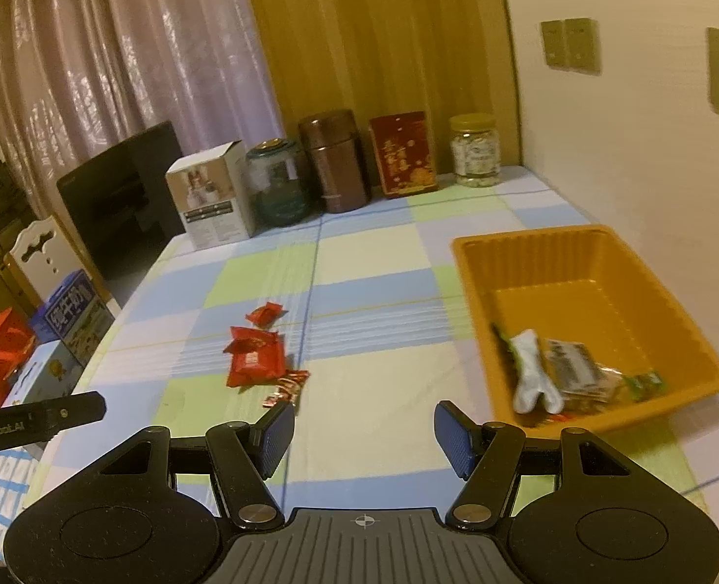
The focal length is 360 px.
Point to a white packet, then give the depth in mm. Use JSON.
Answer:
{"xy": [531, 372], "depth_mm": 287}

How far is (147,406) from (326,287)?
0.958 feet

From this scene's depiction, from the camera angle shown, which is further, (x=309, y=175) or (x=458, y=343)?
(x=309, y=175)

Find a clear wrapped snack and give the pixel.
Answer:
(580, 367)

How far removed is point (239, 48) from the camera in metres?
1.237

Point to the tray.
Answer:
[478,294]

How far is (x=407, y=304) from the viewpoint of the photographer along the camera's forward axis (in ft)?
1.466

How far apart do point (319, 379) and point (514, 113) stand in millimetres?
698

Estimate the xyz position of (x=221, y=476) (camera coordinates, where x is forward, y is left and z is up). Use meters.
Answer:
(0.065, 0.029, -0.038)

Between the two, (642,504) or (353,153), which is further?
(353,153)

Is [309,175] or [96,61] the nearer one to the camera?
[309,175]

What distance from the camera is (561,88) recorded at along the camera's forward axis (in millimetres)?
495

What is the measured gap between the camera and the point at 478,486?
0.205 ft

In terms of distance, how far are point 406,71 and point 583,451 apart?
0.756m

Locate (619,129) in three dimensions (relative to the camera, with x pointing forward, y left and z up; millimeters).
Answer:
(377, -355, 233)

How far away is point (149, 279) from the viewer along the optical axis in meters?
0.673

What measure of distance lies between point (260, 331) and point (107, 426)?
0.244m

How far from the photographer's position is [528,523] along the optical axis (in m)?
0.049

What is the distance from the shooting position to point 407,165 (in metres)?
0.674

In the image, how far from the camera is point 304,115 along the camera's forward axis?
2.289 ft
